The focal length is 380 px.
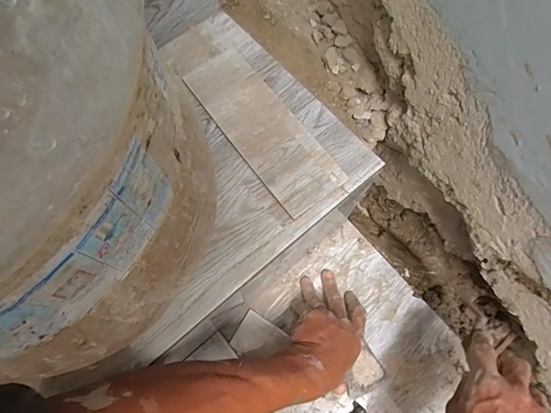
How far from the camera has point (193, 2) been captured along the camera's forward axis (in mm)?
399

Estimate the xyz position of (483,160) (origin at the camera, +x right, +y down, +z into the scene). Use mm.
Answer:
(182, -40, 336)

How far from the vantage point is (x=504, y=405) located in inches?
12.76

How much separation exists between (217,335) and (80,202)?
0.402 meters

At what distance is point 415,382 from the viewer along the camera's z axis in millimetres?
489

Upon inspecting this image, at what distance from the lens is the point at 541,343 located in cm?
45.4

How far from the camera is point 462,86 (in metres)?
0.299

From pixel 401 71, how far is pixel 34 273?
1.081ft

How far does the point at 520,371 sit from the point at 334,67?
346 millimetres

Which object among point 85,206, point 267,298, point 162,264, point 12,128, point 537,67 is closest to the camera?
point 12,128

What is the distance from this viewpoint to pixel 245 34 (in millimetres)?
419

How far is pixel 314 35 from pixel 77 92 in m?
0.359

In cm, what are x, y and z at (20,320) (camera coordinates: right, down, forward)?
(-10.1, 4.5, 15.2)

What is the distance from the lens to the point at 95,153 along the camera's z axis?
0.118 meters

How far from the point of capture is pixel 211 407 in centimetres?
29.1

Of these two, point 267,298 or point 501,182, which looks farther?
point 267,298

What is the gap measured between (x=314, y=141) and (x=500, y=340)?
0.390m

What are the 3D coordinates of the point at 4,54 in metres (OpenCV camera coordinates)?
(-0.058, -0.033, 0.082)

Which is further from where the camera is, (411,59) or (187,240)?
(411,59)

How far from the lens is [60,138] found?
101 millimetres

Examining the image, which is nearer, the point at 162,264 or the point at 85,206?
the point at 85,206

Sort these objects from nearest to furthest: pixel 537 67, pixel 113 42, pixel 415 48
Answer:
pixel 113 42
pixel 537 67
pixel 415 48

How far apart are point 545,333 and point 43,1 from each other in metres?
0.536
